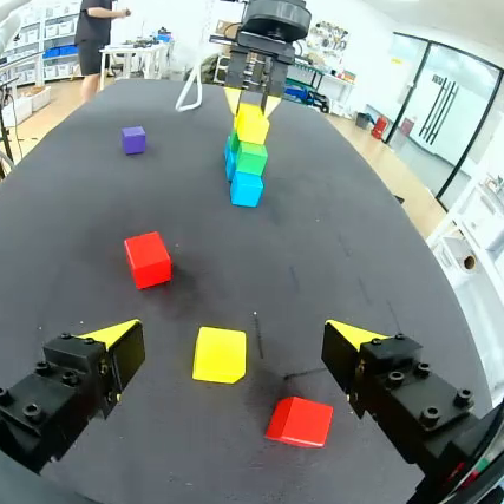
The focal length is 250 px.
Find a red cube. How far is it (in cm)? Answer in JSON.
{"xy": [149, 260], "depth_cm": 17.5}
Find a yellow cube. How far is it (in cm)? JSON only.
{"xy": [220, 348], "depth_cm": 14.2}
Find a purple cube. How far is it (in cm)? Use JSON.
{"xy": [133, 136], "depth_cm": 30.0}
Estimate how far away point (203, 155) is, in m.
0.35
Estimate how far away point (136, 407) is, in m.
0.12
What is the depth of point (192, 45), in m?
2.93
